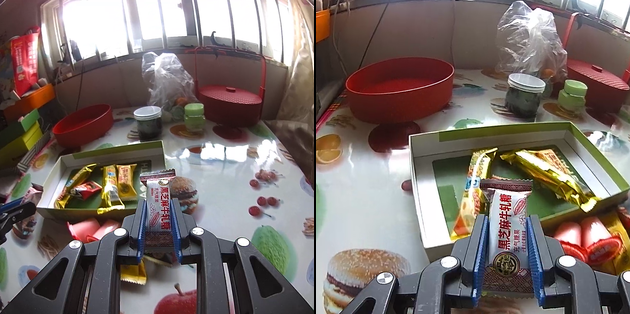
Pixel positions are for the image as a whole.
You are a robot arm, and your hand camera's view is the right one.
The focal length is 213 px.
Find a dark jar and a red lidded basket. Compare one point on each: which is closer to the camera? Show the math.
Dark jar: at (524, 94), depth ≈ 36.7 cm
Red lidded basket: at (600, 81), depth ≈ 44.9 cm
Compare the depths: 36.7 < 44.9
Closer: dark jar
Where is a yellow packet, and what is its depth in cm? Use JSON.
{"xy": [624, 246], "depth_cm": 19.2}
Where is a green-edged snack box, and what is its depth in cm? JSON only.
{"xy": [424, 198], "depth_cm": 21.7}
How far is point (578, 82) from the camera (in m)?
0.421
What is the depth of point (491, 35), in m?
0.508
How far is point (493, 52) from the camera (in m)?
0.542
